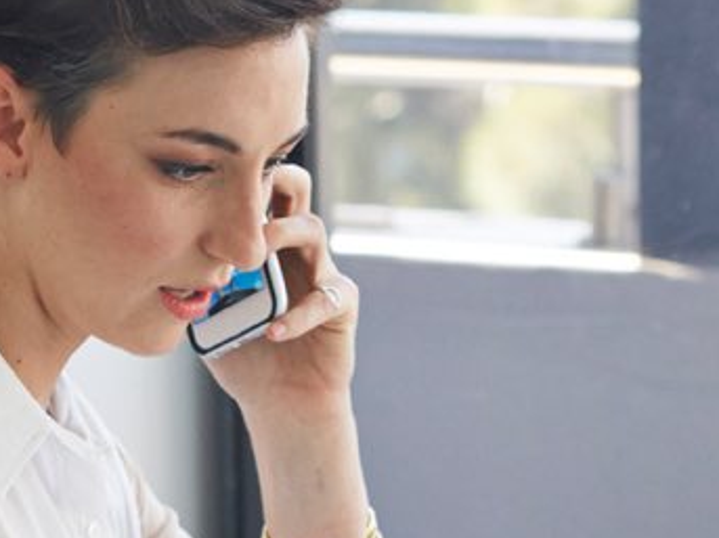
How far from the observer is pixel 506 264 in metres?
3.02

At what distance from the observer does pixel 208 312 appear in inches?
71.3

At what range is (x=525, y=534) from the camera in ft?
10.0

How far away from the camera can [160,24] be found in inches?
62.7

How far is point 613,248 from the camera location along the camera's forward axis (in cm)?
303

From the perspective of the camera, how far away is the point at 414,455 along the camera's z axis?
3112 millimetres

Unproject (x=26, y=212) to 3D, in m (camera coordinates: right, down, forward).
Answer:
(-0.17, -0.03, 1.65)

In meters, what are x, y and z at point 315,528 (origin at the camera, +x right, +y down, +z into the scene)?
(-0.03, 0.16, 1.90)

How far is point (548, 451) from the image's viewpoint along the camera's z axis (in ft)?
9.91

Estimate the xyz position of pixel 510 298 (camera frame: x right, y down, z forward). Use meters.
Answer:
(0.14, 0.03, 3.02)

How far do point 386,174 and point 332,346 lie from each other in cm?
135

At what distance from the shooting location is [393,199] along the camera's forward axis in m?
3.27

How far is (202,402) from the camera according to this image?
3242 millimetres
